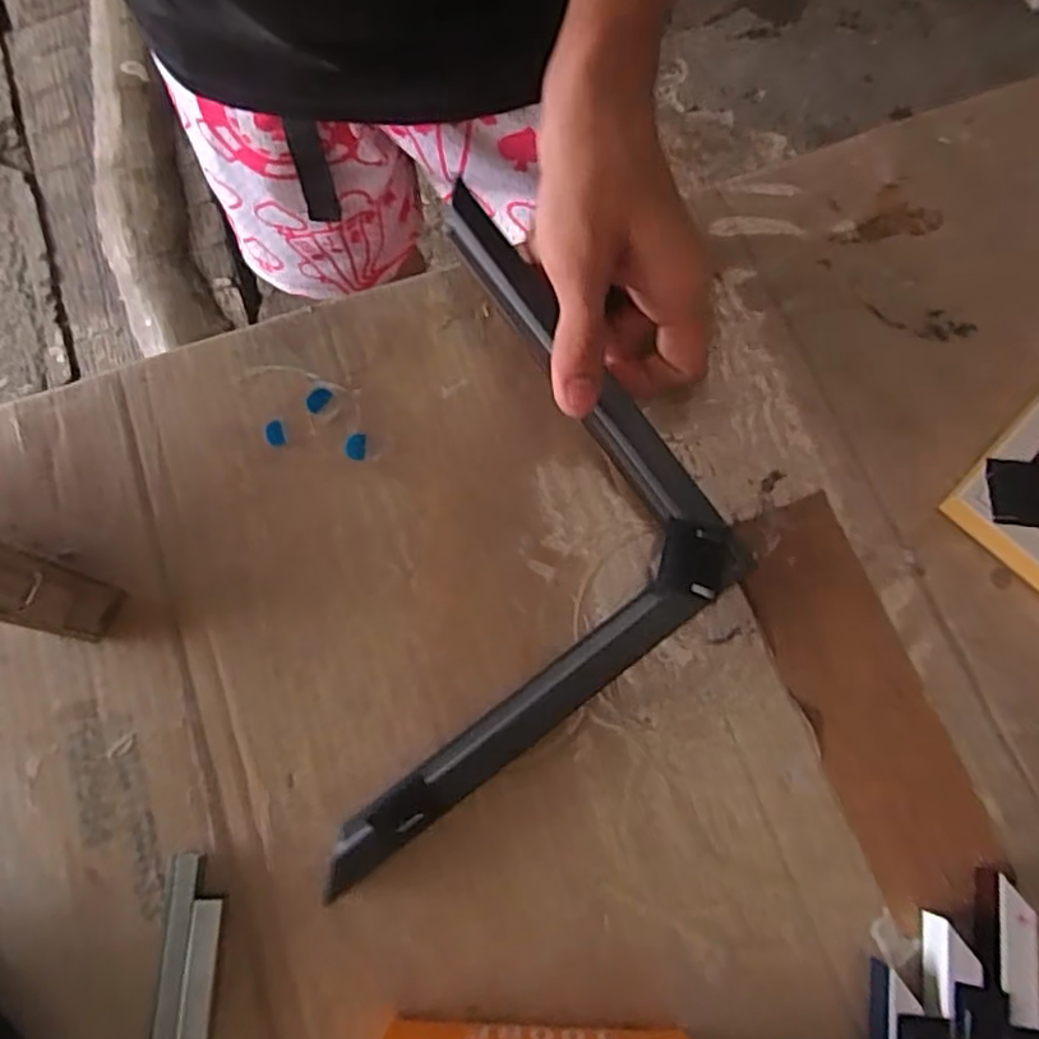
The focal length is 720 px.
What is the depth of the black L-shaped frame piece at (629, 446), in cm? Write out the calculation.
Edges: (462, 183), (331, 904)
Real span ≈ 28.4 cm
Span in pixels = √((462 − 331)² + (904 − 183)²) = 733 px
Distance from the camera = focal length × real span / span in pixels = 720 × 28.4 / 733 = 27.9 cm
